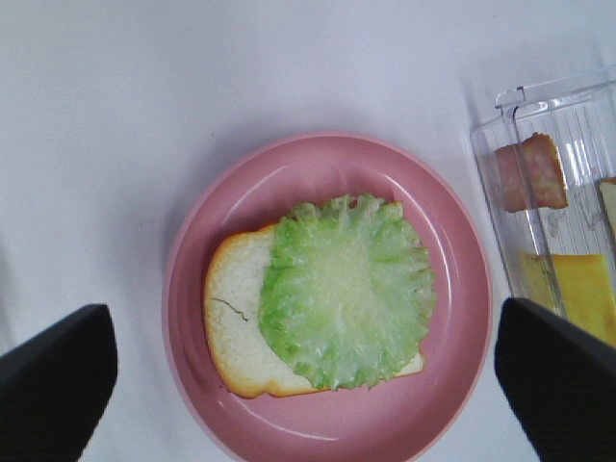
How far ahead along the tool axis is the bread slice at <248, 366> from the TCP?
4.8 in forward.
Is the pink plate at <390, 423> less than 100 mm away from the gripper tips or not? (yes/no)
no
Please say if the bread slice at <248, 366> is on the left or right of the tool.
Hmm, left.
